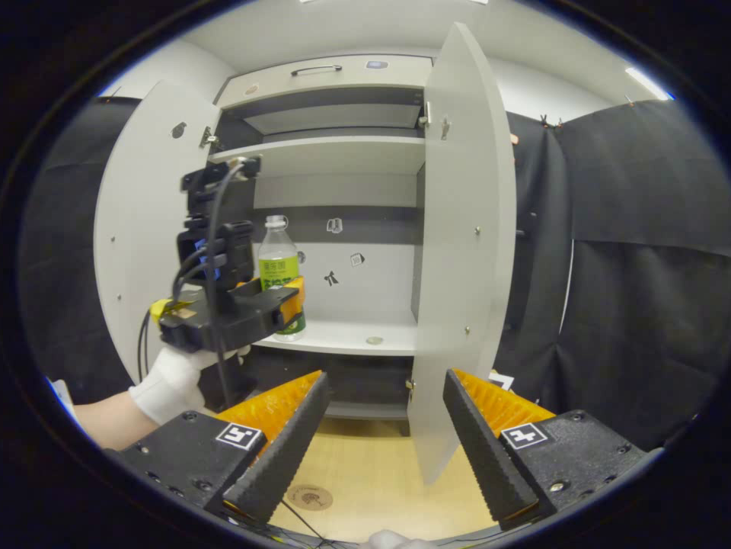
### Does the point at 442,165 appear closer to the camera than the point at 253,355 in this picture?
yes

### Say the depth of the point at 409,344.
43.8 cm

### Which lies at a shorter distance from the camera: the point at 443,296 or the point at 484,411?
the point at 484,411

### quick check: the point at 451,374 or the point at 453,139 closer to cam?
the point at 451,374

